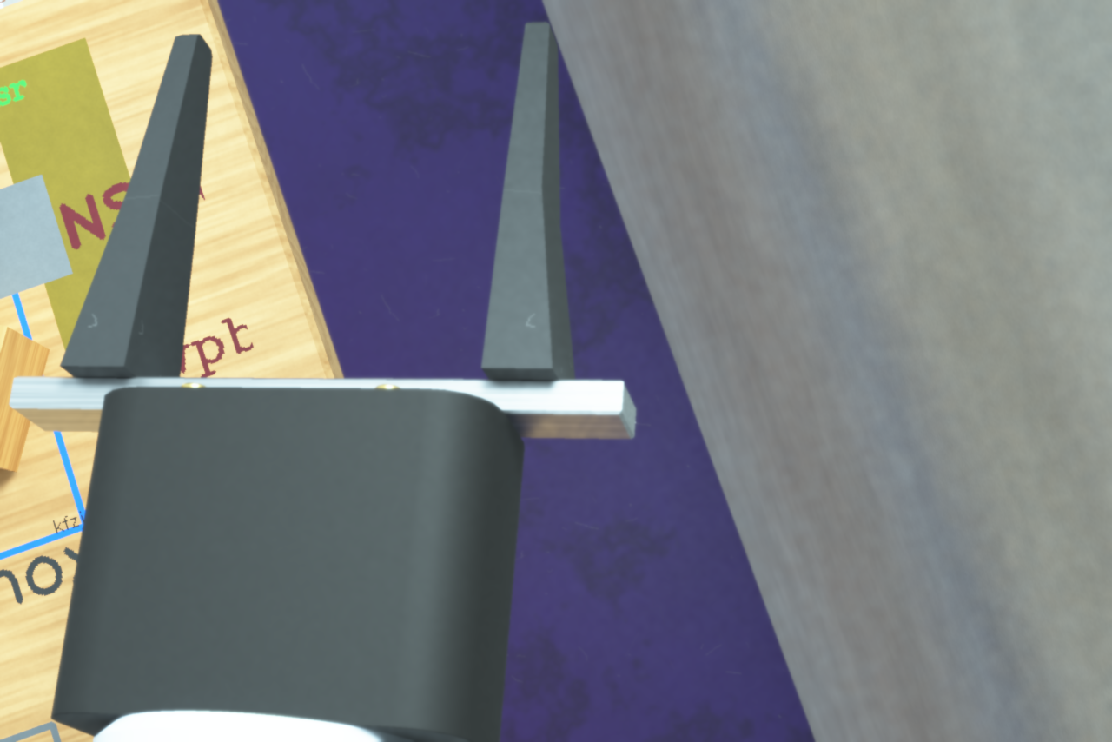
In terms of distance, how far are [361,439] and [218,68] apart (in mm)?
276

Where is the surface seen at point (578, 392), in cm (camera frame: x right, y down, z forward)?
(0.4, 0.4, 30.8)

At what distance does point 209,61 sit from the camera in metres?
0.357

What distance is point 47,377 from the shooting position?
32.9 centimetres

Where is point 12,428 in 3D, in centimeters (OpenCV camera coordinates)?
(-15.2, 1.6, 52.0)

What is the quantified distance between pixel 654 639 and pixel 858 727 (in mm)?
334

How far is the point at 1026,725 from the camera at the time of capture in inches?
19.65

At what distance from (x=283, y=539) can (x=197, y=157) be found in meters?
0.090

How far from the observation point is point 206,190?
1.777 feet

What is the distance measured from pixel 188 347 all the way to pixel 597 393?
0.253 m

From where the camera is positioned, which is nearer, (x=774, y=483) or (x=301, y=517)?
(x=301, y=517)

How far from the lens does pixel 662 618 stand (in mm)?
1257

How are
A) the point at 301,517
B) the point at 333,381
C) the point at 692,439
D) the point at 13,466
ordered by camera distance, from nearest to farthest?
the point at 301,517 → the point at 333,381 → the point at 13,466 → the point at 692,439

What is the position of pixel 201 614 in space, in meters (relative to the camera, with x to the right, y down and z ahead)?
(-0.056, 0.038, 0.294)

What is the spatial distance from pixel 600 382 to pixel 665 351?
3.219 feet

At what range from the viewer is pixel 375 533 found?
0.294 metres

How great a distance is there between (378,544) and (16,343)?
25.0cm

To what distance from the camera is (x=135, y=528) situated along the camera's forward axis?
302 mm

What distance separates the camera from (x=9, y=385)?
1.675 ft

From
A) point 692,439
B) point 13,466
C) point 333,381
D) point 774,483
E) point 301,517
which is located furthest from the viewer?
point 692,439

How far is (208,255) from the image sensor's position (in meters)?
0.538

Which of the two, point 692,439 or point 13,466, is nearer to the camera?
point 13,466
